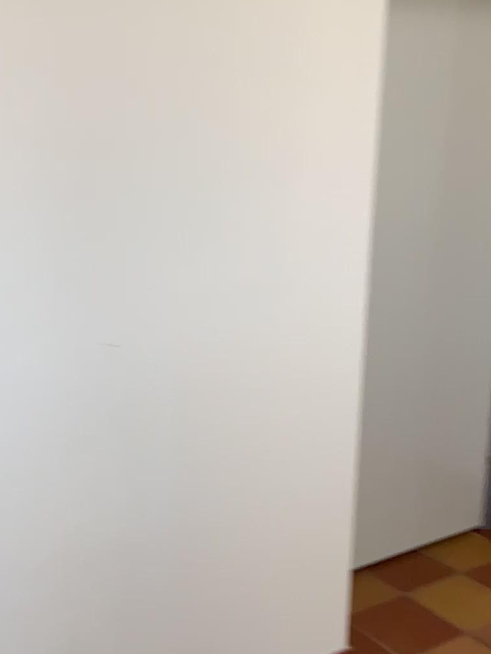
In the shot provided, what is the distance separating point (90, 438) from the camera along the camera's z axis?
2061mm

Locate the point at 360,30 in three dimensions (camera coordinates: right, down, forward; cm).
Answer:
(25, -65, 223)

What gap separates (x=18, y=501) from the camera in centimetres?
199

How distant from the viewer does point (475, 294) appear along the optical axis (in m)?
3.34

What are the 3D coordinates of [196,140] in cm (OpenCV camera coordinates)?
(-10, -37, 204)

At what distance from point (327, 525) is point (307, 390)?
374 millimetres

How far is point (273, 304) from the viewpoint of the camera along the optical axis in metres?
2.27

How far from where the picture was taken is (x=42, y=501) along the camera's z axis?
2.03 metres

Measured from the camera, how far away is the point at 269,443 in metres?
2.36

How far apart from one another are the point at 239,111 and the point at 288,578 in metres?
1.14

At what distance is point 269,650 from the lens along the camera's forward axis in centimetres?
253

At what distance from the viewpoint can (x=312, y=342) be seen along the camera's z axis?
2.37m

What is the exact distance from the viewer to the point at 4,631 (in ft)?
6.71

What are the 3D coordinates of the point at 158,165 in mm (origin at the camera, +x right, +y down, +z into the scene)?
(-172, -321, 2003)
